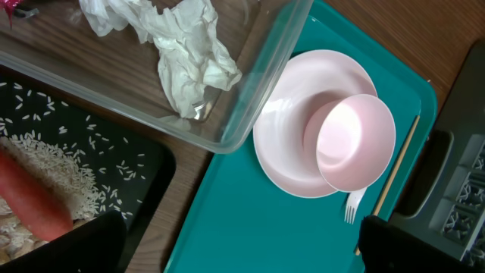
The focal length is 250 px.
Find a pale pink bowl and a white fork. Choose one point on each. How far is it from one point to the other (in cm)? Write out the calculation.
Pale pink bowl: at (351, 127), depth ≈ 34.2 cm
White fork: at (354, 204), depth ≈ 36.5 cm
Offset in the image plane ≈ 11.4 cm
Depth offset = 36.5 - 34.2 = 2.3 cm
Distance = sqrt(offset in the image plane^2 + depth offset^2) = sqrt(11.4^2 + 2.3^2) = 11.6 cm
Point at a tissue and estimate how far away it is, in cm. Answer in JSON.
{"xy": [198, 65], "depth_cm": 25.8}
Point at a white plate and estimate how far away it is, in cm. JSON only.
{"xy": [323, 76], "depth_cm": 31.7}
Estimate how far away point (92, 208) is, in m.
0.253
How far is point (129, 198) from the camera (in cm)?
26.6
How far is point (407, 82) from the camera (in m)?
0.367
